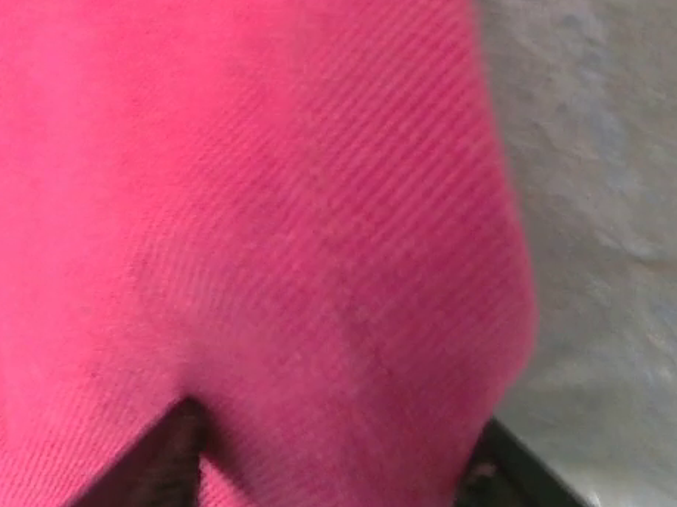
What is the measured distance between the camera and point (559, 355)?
92mm

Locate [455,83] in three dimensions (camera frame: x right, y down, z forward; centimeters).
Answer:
(1.6, -2.4, 8.1)

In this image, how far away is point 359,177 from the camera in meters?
0.083

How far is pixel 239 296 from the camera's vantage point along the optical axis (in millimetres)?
92

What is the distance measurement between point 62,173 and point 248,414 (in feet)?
0.184

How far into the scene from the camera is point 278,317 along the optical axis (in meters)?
0.090

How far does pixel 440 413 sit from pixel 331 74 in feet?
0.168

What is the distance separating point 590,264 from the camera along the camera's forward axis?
3.43 inches

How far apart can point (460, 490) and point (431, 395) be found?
1.4 cm

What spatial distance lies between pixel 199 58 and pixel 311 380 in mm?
54

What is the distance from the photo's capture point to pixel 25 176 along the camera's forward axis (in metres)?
0.110

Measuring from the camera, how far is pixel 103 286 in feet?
0.338

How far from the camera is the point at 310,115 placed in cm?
8.4

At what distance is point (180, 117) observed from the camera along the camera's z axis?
0.092 metres

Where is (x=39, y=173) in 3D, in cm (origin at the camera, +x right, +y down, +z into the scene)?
(-5.8, -1.5, 10.8)

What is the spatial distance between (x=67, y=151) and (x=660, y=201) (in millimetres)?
98

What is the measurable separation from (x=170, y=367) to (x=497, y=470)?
57 millimetres

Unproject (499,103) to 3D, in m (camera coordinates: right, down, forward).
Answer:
(0.024, -0.022, 0.086)
